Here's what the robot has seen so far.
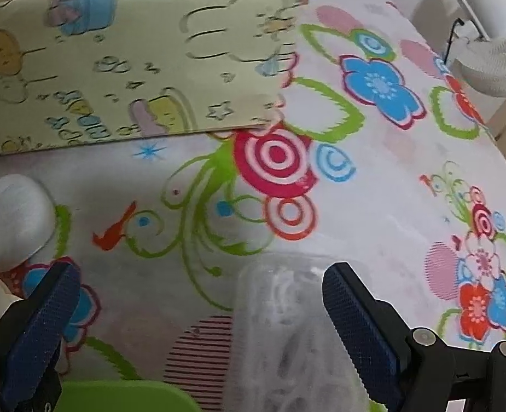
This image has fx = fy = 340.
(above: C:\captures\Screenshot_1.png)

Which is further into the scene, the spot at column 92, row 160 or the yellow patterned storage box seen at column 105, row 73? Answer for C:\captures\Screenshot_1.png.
the spot at column 92, row 160

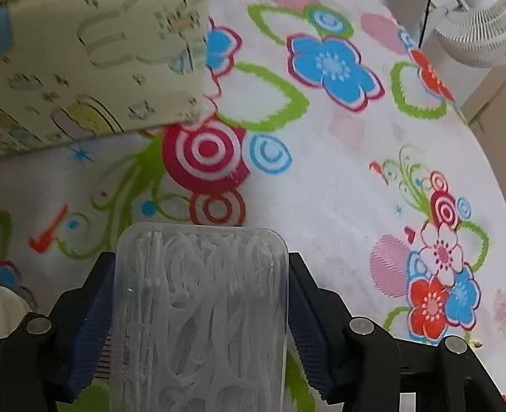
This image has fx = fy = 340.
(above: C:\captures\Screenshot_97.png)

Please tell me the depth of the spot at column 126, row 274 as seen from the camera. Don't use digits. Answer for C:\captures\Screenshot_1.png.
fifteen centimetres

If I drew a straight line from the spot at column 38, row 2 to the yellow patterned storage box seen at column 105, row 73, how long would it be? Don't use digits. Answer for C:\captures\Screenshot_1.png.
five centimetres

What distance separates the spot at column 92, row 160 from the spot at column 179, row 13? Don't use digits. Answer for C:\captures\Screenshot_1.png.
ten centimetres

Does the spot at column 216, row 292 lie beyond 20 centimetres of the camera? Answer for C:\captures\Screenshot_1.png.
no

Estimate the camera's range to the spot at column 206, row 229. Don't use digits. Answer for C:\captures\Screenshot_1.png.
seventeen centimetres

